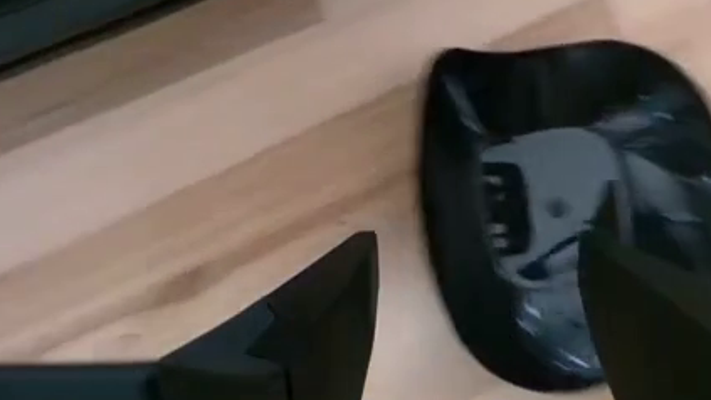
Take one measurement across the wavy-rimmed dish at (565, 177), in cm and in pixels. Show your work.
True size ≈ 8.6 cm
Opposite edges: (567, 44), (588, 388)
Size in pixels = √((588 − 567)² + (388 − 44)²) = 345 px
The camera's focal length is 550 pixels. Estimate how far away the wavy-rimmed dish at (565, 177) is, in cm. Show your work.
Distance = focal length × true size / size in pixels = 550 × 8.6 / 345 = 13.7 cm
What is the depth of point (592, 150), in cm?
13.4
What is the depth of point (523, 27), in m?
0.151
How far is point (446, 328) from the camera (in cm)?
15.5
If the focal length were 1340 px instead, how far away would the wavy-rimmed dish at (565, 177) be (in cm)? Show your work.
Distance = focal length × true size / size in pixels = 1340 × 8.6 / 345 = 33.4 cm
